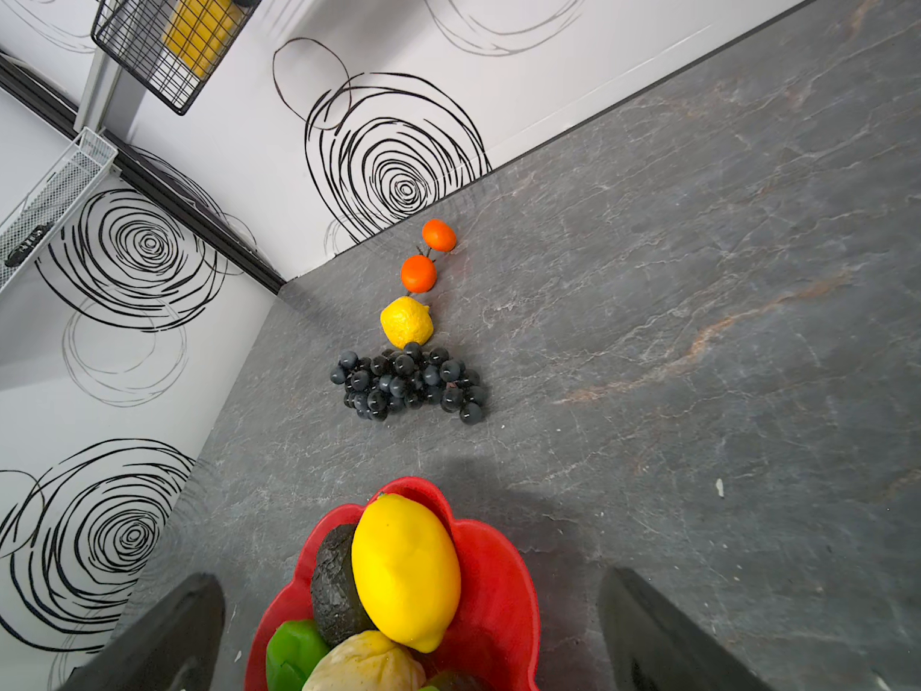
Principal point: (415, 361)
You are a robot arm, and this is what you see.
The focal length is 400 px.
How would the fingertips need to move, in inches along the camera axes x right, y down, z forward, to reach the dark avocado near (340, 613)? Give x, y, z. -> (-1.9, 4.3, 7.1)
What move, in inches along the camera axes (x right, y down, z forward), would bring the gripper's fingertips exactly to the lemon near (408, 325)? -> (-0.1, -3.3, 12.9)
